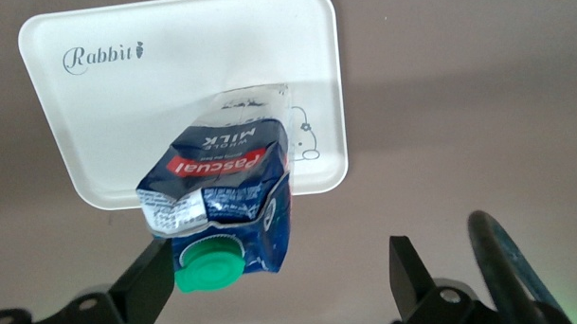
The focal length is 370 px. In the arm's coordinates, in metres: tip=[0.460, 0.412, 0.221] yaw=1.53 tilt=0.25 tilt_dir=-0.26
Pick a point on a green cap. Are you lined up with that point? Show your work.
Green cap: pixel (213, 261)
Going straight down, the gripper lands at: (291, 179)
Error right in the picture ≈ -0.034 m
Error up in the picture ≈ -0.019 m
Picture right, in the arm's axes = (cos(yaw), sin(yaw)) = (cos(1.53), sin(1.53)) = (0.041, 0.999)
Picture up, in the arm's axes = (-sin(yaw), cos(yaw)) = (-0.999, 0.041)
Move = error right * picture right + error up * picture up = -0.034 * (0.041, 0.999) + (-0.019) * (-0.999, 0.041) = (0.018, -0.035) m
New position = tip + move = (0.460, 0.412) + (0.018, -0.035) = (0.478, 0.377) m
Length of the move = sqrt(0.018^2 + (-0.035)^2) = 0.039 m
Lined up (within 0.02 m)? 0.039 >= 0.02, so no
